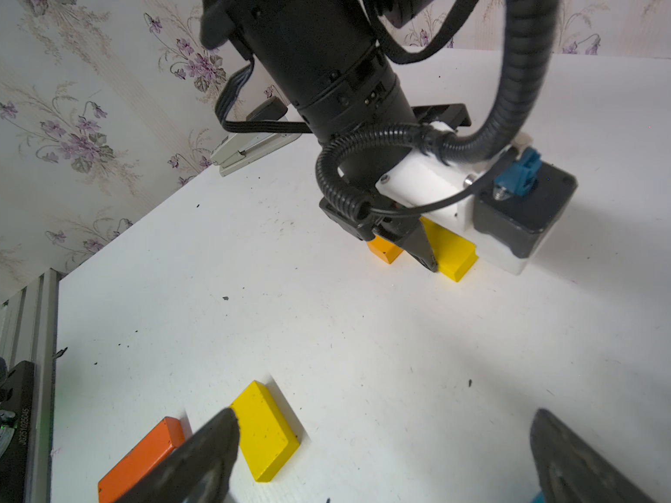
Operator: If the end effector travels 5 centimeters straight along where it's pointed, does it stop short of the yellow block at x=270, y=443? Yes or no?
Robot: Yes
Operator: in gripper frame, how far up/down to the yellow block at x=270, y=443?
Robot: 10.9 centimeters down
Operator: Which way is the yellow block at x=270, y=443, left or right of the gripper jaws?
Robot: Left
